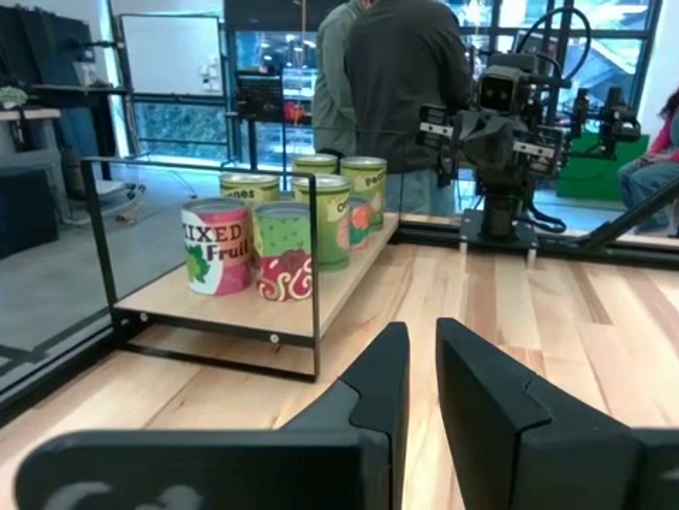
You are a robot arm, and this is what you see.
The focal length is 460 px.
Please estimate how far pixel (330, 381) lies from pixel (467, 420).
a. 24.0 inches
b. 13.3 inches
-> b. 13.3 inches
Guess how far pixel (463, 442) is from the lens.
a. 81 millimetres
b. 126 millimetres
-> a. 81 millimetres
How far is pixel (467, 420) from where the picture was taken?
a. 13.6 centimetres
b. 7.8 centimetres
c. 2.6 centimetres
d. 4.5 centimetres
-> b. 7.8 centimetres
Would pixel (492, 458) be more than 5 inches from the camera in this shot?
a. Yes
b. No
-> b. No
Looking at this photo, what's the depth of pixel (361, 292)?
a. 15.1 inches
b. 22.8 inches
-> b. 22.8 inches
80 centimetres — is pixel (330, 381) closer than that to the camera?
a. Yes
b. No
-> a. Yes
